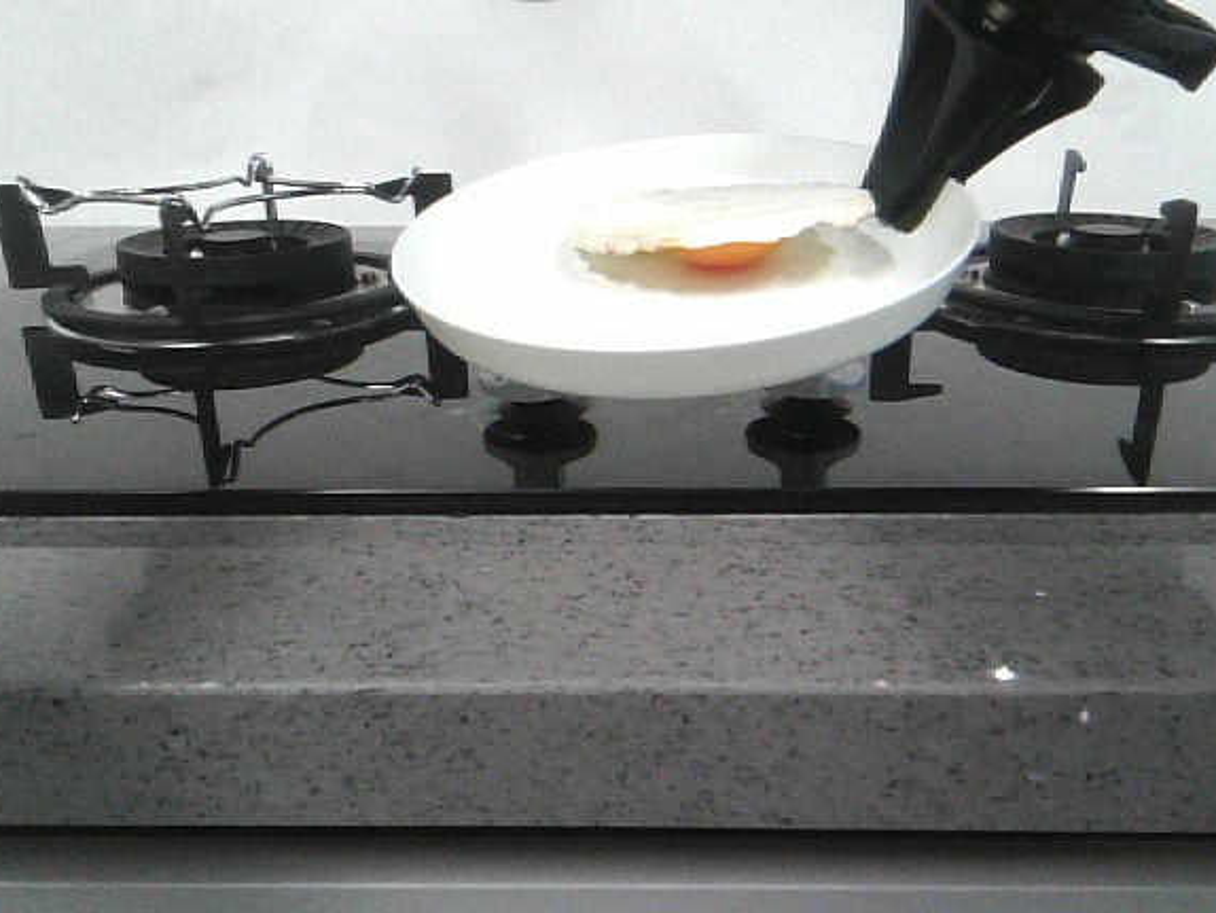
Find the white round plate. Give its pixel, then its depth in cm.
(488, 251), 37.8 cm
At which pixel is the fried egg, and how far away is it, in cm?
(714, 227), 30.3 cm
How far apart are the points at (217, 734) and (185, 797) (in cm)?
2.1
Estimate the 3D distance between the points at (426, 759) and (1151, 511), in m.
0.218
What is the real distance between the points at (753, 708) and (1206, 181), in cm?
71.8
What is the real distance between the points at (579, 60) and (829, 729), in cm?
63.6
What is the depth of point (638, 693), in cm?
23.2
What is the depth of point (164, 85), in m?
0.757
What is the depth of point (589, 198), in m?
0.409
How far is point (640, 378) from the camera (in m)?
0.266
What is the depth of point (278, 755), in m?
0.239
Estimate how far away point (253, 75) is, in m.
0.753
